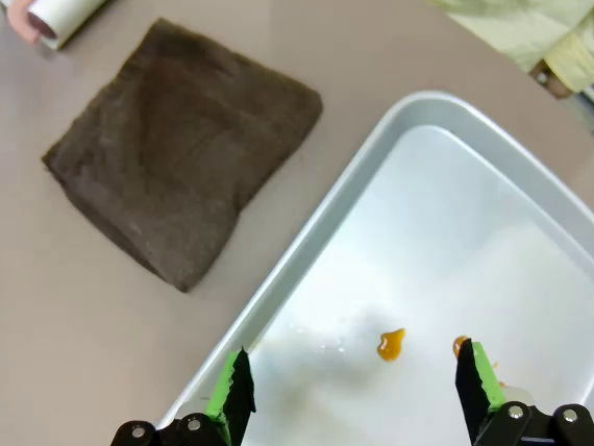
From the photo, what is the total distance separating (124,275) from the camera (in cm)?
24.3

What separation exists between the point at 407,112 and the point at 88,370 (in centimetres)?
29.1

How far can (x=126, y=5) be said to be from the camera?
29.8 centimetres

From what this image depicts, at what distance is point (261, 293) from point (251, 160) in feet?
0.294

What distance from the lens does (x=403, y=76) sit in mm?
283

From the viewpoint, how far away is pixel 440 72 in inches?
11.25

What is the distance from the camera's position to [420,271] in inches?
9.81

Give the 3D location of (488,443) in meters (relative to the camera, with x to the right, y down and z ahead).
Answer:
(0.043, 0.048, 0.067)

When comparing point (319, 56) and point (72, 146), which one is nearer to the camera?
point (72, 146)

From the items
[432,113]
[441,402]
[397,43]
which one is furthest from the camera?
[397,43]

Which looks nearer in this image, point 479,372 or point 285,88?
point 479,372

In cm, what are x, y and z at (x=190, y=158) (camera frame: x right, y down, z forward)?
(-7.2, -4.4, 24.9)

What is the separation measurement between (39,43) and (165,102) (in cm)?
18.9

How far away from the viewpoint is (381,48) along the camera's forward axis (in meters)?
0.289

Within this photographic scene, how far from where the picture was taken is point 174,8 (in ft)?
0.970

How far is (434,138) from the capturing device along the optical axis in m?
0.270

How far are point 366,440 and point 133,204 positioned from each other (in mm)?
223

